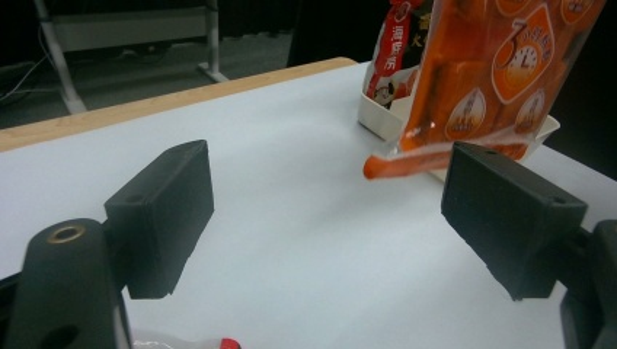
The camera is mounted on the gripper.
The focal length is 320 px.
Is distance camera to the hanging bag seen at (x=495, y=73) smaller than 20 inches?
Yes.

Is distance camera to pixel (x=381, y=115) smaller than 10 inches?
No.

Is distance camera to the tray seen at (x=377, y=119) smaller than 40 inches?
Yes.

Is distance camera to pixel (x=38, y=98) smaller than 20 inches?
No.

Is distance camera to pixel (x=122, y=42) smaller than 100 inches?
Yes.

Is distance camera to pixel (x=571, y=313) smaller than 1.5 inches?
No.

